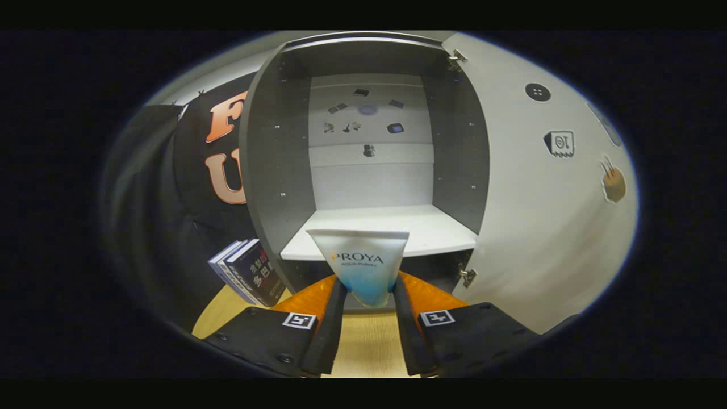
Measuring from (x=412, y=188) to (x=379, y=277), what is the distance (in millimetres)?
493

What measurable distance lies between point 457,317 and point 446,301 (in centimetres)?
2.7

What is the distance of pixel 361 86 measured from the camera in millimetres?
428

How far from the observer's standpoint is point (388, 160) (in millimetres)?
524

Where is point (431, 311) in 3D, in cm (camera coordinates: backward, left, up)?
(-8.3, -3.5, -6.2)

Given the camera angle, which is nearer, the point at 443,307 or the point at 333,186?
the point at 443,307

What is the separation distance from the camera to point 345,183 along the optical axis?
54.4cm

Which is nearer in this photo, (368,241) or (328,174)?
(368,241)

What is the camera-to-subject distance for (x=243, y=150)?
0.672ft

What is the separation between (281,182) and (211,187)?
74.2 centimetres

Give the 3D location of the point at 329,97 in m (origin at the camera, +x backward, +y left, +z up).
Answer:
(-0.437, 0.111, 0.380)

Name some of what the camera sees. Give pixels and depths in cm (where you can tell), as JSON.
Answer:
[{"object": "cabinet", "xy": [272, 170]}, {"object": "worktop", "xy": [364, 346]}, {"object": "tube", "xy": [364, 262], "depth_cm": 9.7}, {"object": "door", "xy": [539, 227]}]

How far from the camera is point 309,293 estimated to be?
0.355ft

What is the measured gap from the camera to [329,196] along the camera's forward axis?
555 millimetres

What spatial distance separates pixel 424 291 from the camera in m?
0.108

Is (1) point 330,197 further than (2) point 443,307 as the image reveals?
Yes

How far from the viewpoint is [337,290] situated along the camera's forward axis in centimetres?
11.3

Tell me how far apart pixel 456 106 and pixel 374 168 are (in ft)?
1.013
